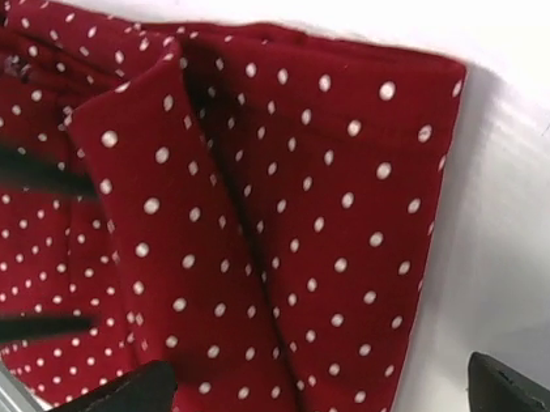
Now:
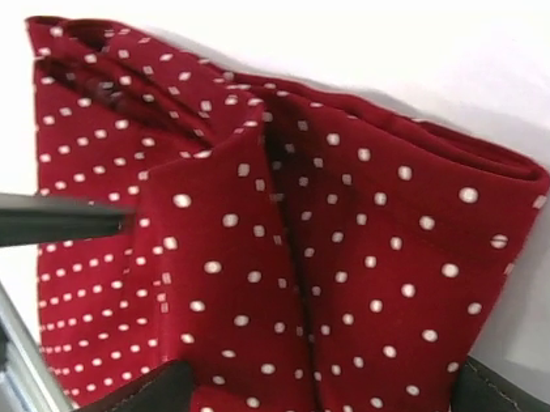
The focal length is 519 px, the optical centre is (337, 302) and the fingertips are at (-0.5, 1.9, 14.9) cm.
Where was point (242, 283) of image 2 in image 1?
[184, 221]
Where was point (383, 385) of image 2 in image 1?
[340, 301]
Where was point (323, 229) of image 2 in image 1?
[257, 164]
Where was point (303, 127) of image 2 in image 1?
[221, 66]
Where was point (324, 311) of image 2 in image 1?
[271, 245]
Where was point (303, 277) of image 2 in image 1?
[246, 216]
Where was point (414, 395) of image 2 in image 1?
[372, 303]
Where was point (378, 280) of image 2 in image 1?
[317, 199]
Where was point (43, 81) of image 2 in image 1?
out of view
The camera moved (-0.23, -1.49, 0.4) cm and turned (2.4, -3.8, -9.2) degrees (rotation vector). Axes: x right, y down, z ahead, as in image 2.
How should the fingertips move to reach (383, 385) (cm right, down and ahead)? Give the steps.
Match in image 1: (340, 301)
Lens distortion: small
Corrected for the turn = (340, 301) rotated by (-2.4, 3.8, 9.2) degrees = (373, 326)
Shift in y = 326 - 385 = -59 px
Pixels from centre = 326 - 302 = 24 px
Depth = (focal length × move down - pixels from centre × move ahead) / shift = (519 × (-1.49) - 24 × 0.4) / (-59) = (-773.31 - 9.6) / (-59) = -782.91 / (-59) = 13.3 cm
Right of the camera = (x - centre x) × depth / focal length = (383 - 337) × 13.3 / 519 = 1.2 cm
Down from the camera = (y - centre y) × depth / focal length = (385 - 302) × 13.3 / 519 = 2.1 cm
From the fingertips = (right, down, depth) - fingertips = (1.2, 2.1, 13.3) - (-0.5, 1.9, 14.9) = (1.7, 0.2, -1.6) cm
Between the fingers? maybe
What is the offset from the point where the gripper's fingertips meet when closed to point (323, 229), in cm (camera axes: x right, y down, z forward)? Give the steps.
Match in image 1: (257, 164)
Lens distortion: small
Corrected for the turn = (257, 164) rotated by (-2.4, 3.8, 9.2) degrees = (313, 180)
Shift in y = 180 - 229 = -49 px
Pixels from centre = 180 - 302 = -122 px
Depth = (focal length × move down - pixels from centre × move ahead) / shift = (519 × (-1.49) - (-122) × 0.4) / (-49) = (-773.31 - (-48.8)) / (-49) = -724.51 / (-49) = 14.8 cm
Right of the camera = (x - centre x) × depth / focal length = (323 - 337) × 14.8 / 519 = -0.4 cm
Down from the camera = (y - centre y) × depth / focal length = (229 - 302) × 14.8 / 519 = -2.1 cm
From the fingertips = (right, down, depth) - fingertips = (-0.4, -2.1, 14.8) - (-0.5, 1.9, 14.9) = (0.1, -4.0, -0.1) cm
Between the fingers? no
